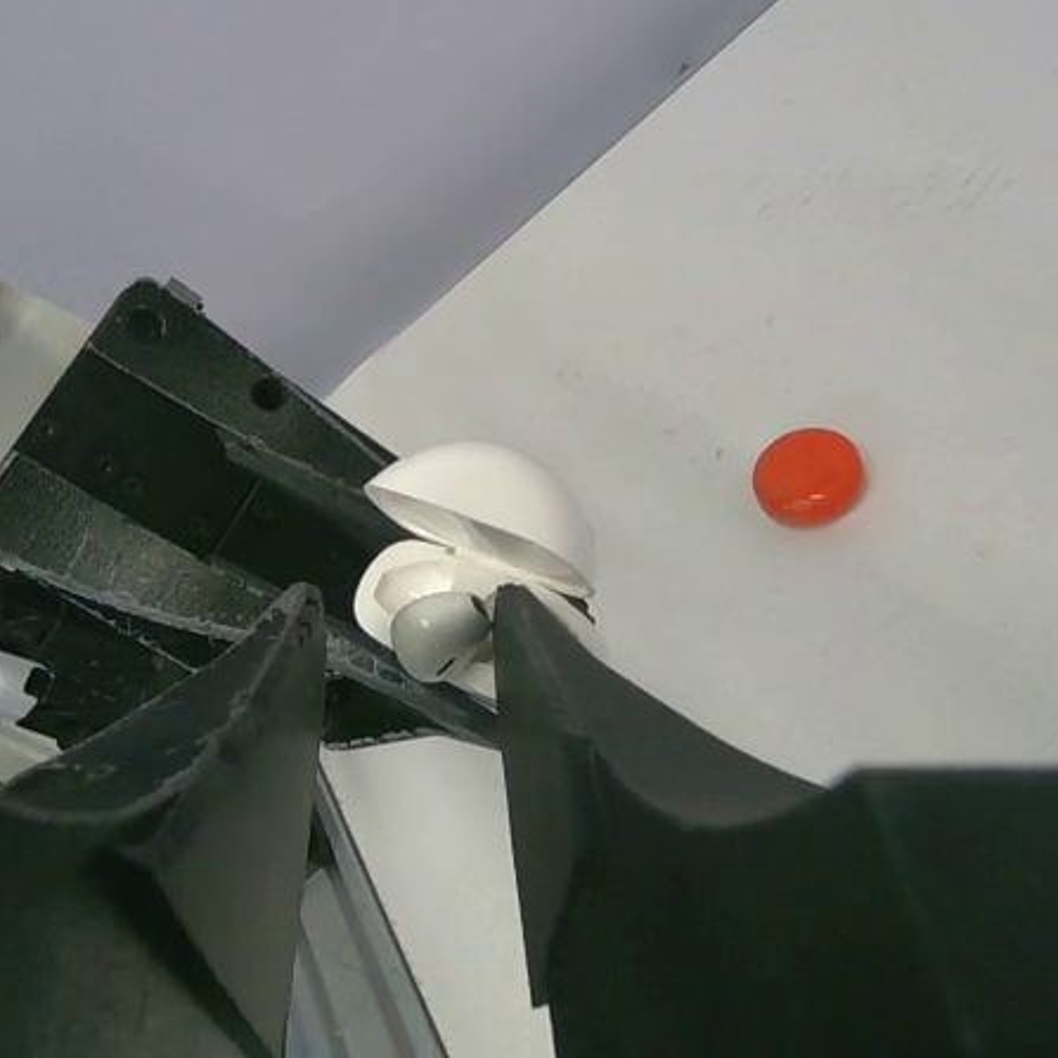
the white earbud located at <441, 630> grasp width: 1.6 cm
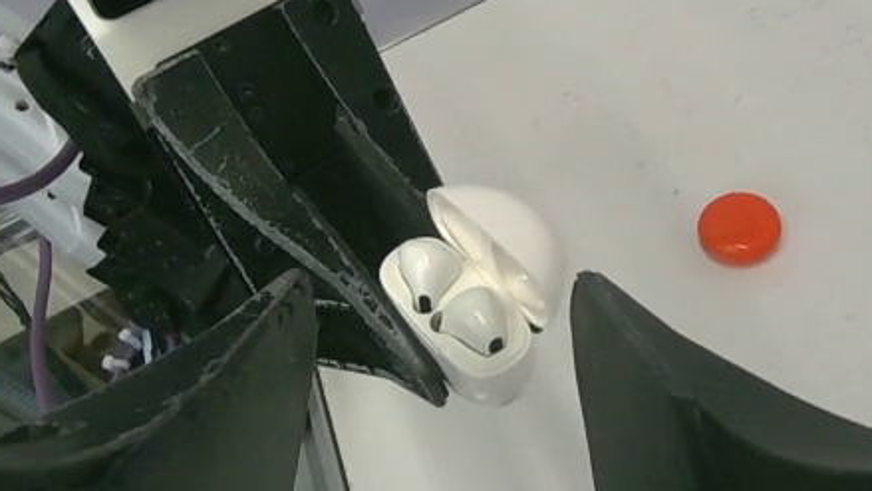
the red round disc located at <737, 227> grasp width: 4.8 cm
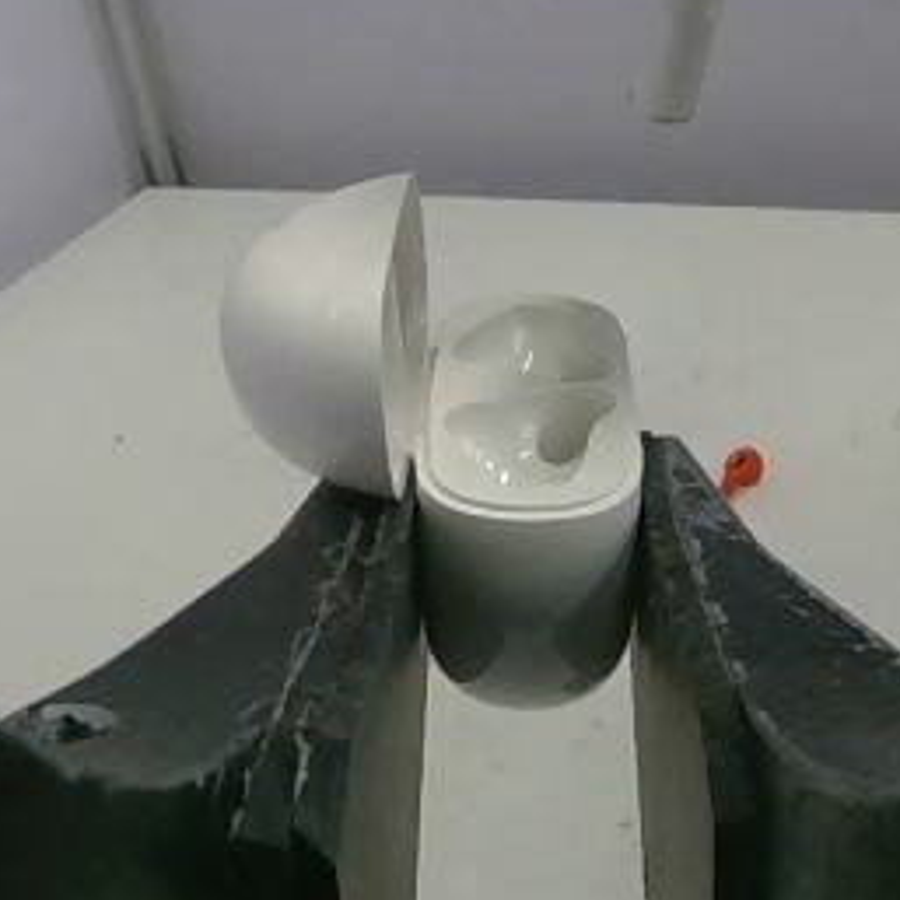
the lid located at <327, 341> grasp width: 1.9 cm
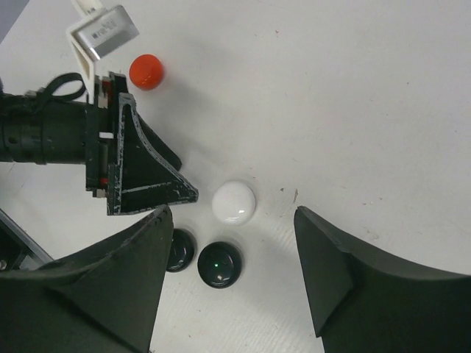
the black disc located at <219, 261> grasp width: 4.7 cm
